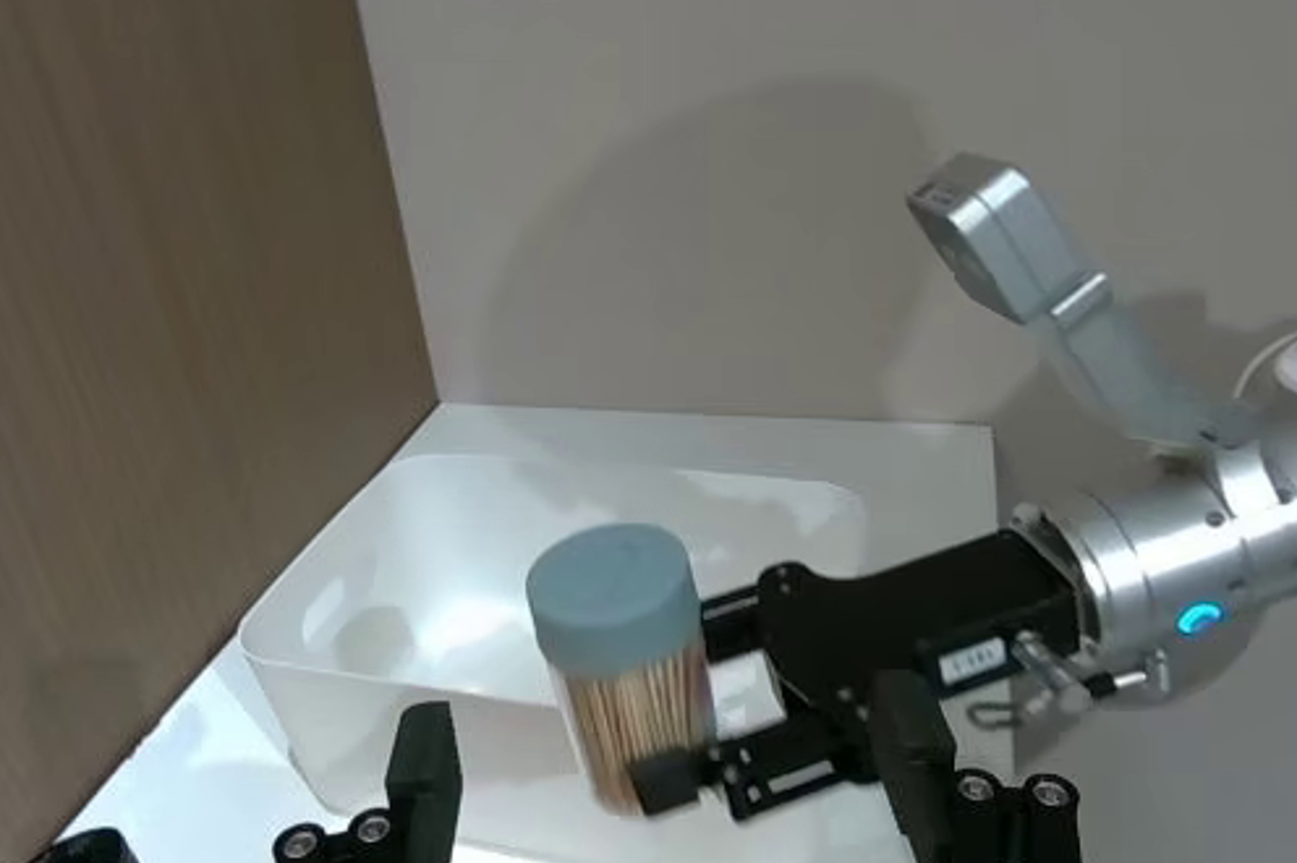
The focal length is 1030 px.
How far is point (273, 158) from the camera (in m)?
0.72
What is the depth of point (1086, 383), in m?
0.30
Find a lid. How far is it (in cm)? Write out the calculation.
Pixel: (610, 592)
Edges: (535, 621), (691, 578)
Span in pixels = sqrt((691 - 535)^2 + (621 - 578)^2) = 162 px
True span: about 4.6 cm
Depth = focal length * true span / span in pixels = 1030 * 4.6 / 162 = 29.2 cm
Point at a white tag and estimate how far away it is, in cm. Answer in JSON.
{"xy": [981, 657], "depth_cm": 31.8}
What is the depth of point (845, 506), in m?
0.60
